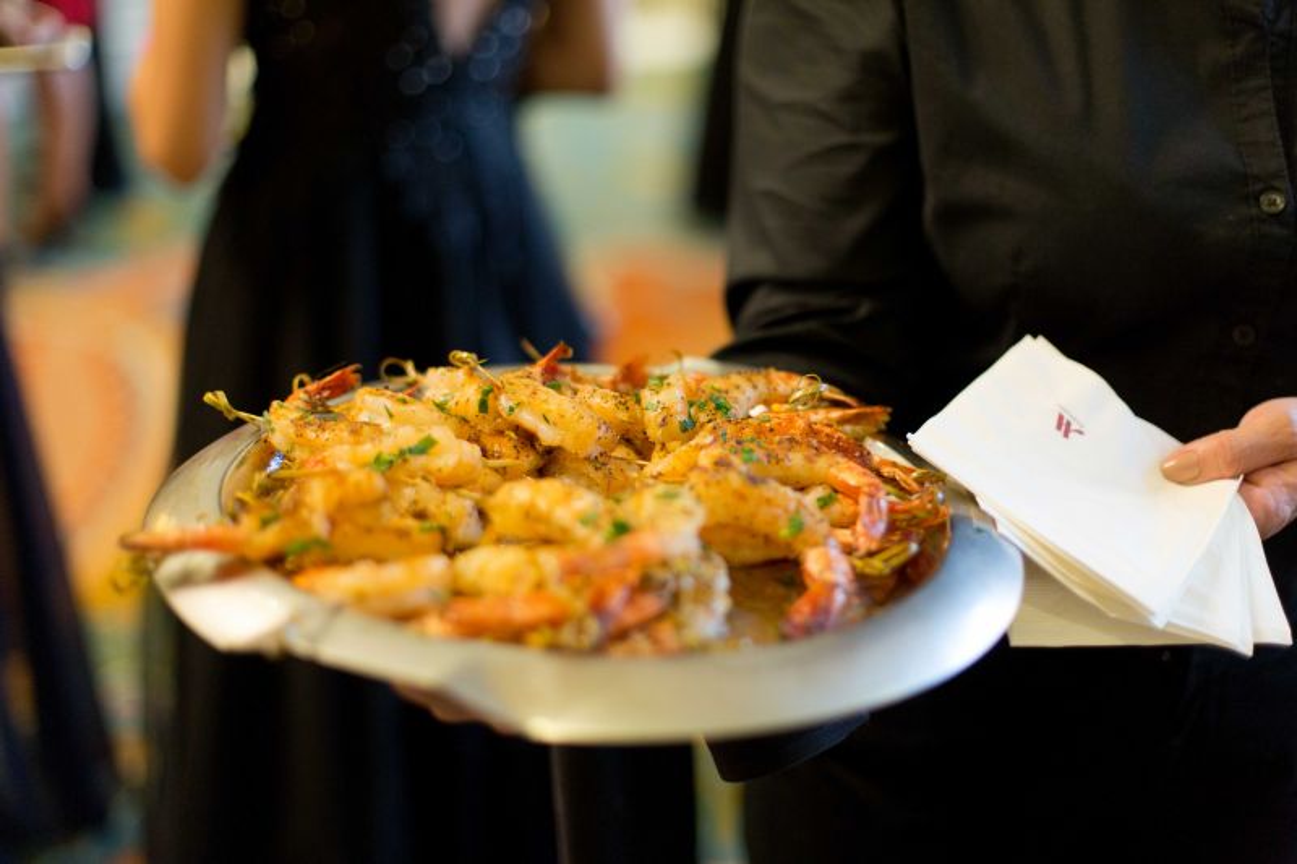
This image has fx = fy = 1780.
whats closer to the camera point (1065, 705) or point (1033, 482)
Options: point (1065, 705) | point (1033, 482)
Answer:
point (1033, 482)
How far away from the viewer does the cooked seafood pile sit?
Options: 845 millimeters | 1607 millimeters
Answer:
845 millimeters
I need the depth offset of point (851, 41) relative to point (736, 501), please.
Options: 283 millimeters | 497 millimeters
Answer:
283 millimeters
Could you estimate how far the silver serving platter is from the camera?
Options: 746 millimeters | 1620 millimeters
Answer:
746 millimeters
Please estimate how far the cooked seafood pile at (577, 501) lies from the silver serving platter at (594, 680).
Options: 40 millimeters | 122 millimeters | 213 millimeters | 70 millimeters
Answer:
122 millimeters
